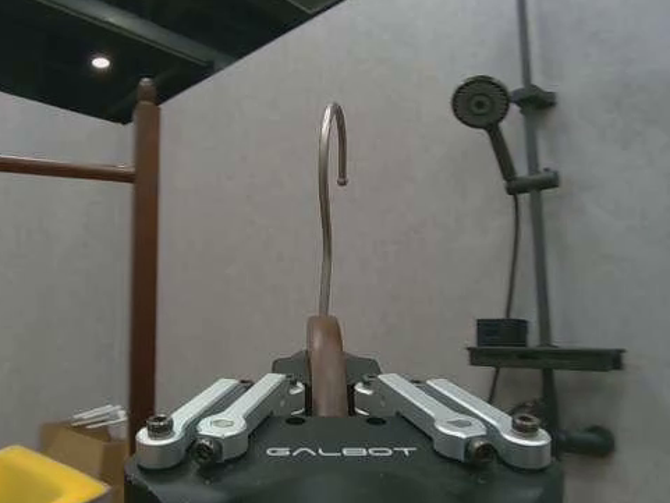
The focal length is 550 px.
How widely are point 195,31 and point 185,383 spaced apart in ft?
11.947

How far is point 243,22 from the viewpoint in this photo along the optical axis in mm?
4569

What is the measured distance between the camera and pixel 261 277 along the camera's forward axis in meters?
1.847

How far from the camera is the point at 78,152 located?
222.7cm

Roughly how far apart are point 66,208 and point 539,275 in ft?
6.161

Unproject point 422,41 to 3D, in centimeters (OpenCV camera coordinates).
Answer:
(23.6, -57.0, 148.6)

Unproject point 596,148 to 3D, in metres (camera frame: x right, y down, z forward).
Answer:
(0.541, -0.214, 1.164)

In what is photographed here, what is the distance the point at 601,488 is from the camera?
1.099 meters

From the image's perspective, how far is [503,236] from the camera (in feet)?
4.207

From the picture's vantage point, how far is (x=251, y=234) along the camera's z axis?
75.02 inches

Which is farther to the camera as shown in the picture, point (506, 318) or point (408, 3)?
point (408, 3)

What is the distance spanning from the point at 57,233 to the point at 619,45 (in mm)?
2040

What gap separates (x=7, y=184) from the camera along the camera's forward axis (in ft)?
6.594

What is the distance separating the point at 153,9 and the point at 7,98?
274.0 centimetres

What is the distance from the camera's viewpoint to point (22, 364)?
2.069m

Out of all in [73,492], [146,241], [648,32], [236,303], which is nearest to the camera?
[146,241]

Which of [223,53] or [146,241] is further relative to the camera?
[223,53]

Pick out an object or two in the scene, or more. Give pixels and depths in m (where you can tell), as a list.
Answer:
- hook [325,205]
- clothes rack [145,282]: 0.772 m
